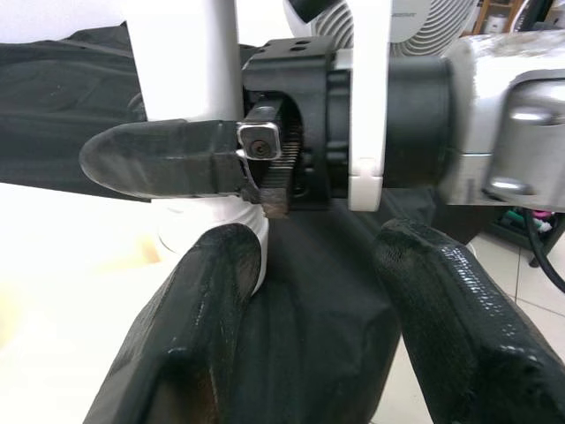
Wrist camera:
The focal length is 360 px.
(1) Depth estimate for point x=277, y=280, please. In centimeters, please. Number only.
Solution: 22.6
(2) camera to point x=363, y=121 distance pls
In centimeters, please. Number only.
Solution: 10.7
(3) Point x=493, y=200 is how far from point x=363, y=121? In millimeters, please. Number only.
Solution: 52
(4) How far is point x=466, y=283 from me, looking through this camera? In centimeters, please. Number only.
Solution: 6.4
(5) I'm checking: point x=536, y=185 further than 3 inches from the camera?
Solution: yes
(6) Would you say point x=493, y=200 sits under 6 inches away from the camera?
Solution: yes
